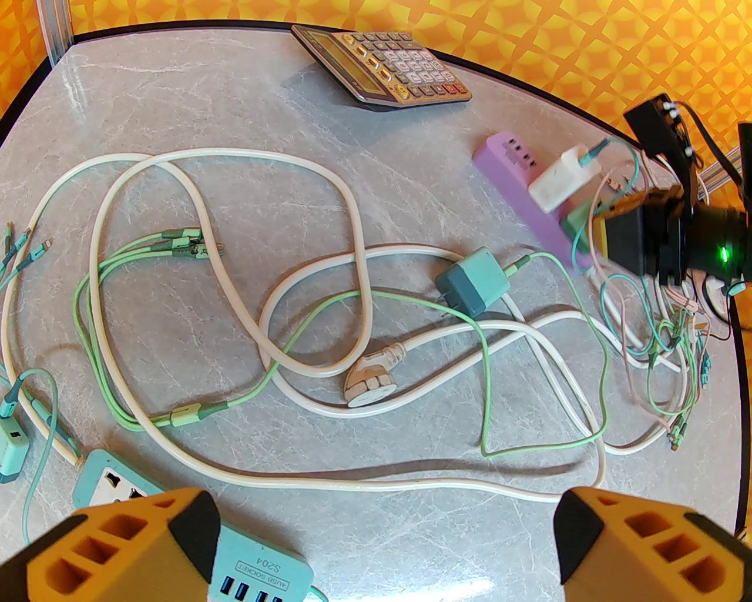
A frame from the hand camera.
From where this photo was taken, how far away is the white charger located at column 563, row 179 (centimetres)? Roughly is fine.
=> 31 centimetres.
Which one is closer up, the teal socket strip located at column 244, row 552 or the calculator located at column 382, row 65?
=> The teal socket strip.
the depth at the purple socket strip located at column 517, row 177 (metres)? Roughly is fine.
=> 0.35 metres.
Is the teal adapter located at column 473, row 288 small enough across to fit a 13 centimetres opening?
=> Yes.
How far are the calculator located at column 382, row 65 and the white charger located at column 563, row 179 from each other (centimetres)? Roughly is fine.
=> 22 centimetres.
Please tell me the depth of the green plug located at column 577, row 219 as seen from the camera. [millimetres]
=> 330 millimetres.
